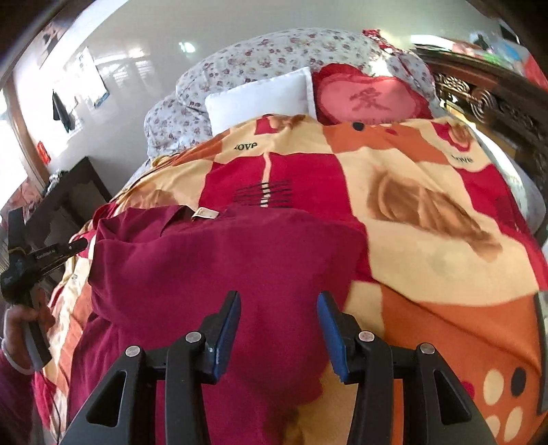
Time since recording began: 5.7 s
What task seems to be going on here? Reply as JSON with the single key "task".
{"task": "handling a dark red piece of cloth on a bed"}
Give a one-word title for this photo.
Bedroom
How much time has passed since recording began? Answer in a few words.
5.7 seconds
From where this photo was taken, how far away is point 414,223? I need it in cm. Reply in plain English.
It's about 23.6cm away.
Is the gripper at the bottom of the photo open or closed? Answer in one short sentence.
The gripper is open.
